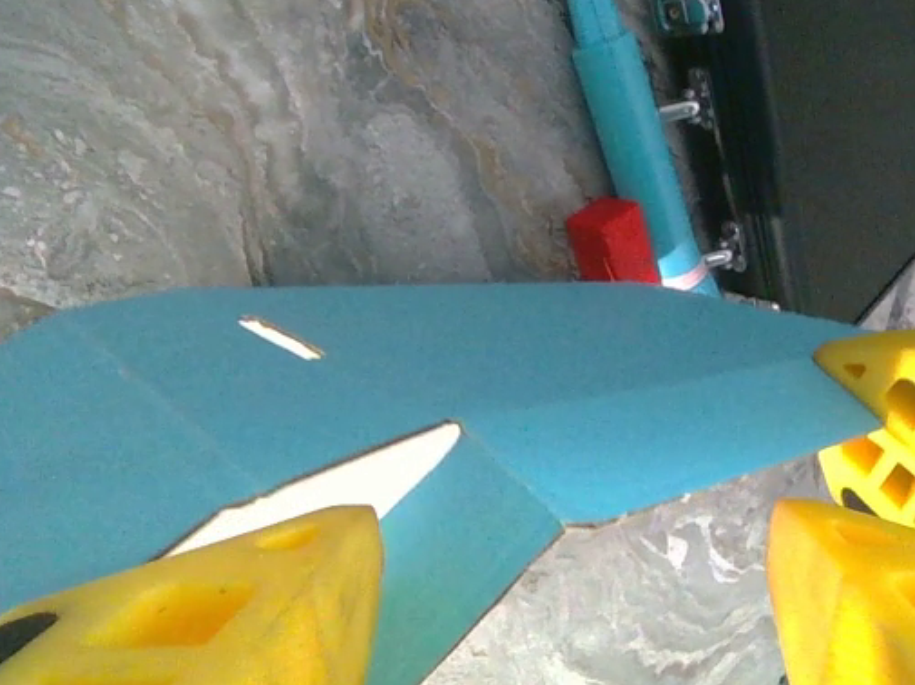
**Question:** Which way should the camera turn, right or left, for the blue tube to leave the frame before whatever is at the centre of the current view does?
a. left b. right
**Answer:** a. left

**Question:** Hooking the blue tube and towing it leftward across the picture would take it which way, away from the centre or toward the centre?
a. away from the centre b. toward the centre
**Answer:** b. toward the centre

